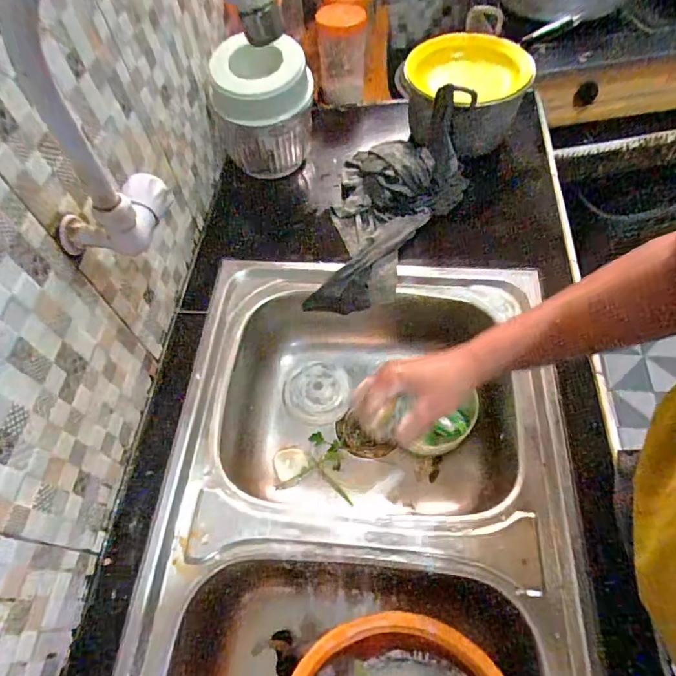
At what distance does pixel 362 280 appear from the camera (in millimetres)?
722

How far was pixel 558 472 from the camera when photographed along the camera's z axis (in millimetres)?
565

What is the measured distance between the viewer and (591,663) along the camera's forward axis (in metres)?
0.487

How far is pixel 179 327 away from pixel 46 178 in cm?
30.7

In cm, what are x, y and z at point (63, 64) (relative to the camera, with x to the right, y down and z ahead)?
(-26.2, -26.1, 44.0)

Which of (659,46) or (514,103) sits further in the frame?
(659,46)

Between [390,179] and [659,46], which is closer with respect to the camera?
[390,179]

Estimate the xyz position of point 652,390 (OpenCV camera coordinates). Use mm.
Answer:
(983, 165, 1442)

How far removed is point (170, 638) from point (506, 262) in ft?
2.464

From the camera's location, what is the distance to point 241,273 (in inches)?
28.82

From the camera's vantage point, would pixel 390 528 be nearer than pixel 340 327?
Yes

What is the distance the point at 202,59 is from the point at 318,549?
0.783 meters

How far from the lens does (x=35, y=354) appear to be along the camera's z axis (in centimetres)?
42.3

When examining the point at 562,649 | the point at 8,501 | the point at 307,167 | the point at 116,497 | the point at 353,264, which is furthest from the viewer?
the point at 307,167

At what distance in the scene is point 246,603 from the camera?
623 millimetres

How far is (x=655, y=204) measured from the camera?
1.174 m

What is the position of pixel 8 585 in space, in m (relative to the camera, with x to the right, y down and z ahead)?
(-0.287, 0.215, 0.401)

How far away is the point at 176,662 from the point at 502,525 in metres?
0.442

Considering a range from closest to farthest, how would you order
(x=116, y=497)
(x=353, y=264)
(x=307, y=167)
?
(x=116, y=497), (x=353, y=264), (x=307, y=167)

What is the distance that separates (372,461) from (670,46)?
112.1 cm

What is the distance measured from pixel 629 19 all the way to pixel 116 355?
3.922ft

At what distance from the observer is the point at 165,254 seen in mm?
667

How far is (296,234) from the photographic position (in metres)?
0.893
